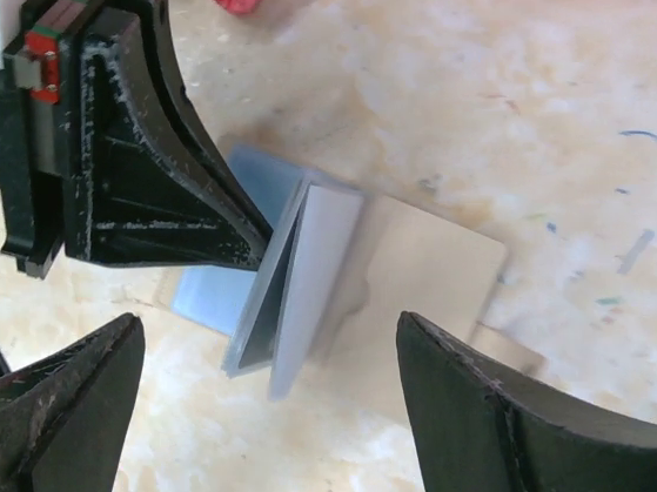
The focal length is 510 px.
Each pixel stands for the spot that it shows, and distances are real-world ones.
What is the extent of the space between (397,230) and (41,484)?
0.685 ft

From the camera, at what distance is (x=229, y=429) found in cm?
27.7

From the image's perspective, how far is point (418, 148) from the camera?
0.263 metres

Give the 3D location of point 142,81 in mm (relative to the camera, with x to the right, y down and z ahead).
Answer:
(-58, -52, 155)

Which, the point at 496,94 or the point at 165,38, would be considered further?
the point at 496,94

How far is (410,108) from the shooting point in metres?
0.263

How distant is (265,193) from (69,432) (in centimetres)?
18.5

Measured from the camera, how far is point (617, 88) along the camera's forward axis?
253mm

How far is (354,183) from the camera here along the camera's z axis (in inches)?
10.50

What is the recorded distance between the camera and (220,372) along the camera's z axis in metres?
0.277

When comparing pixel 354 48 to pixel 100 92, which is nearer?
pixel 100 92

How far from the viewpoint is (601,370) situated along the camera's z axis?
0.840 ft

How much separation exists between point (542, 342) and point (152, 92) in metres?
0.213

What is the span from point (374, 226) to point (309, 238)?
62 millimetres

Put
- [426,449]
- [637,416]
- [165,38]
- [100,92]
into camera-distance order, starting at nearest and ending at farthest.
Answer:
[426,449] → [100,92] → [165,38] → [637,416]

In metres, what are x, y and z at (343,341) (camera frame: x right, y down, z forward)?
(0.007, 0.050, 0.269)

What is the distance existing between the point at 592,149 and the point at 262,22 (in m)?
0.178

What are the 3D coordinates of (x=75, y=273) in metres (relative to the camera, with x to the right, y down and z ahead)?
(-0.148, 0.016, 0.285)

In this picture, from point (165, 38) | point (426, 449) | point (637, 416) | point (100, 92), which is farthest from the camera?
point (637, 416)

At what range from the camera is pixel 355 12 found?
265mm

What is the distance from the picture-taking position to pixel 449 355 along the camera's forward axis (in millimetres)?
110

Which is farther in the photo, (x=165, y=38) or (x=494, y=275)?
(x=494, y=275)

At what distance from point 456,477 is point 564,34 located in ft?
0.753
